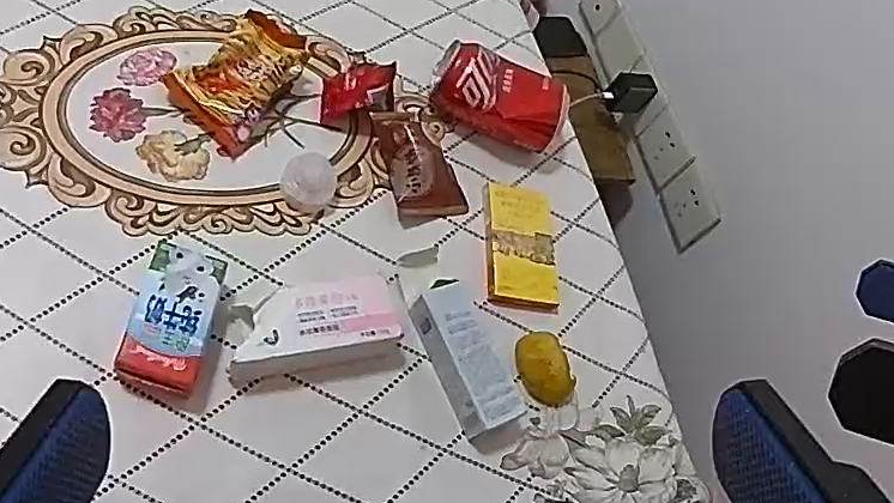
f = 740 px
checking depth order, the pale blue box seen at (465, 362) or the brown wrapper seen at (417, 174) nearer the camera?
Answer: pale blue box
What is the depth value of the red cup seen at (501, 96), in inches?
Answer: 23.0
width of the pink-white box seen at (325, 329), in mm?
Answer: 53
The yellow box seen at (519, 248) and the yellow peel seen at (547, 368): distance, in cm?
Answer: 10.1
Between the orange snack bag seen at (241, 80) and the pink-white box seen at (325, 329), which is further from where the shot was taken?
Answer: orange snack bag
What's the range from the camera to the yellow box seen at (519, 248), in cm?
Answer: 55.7
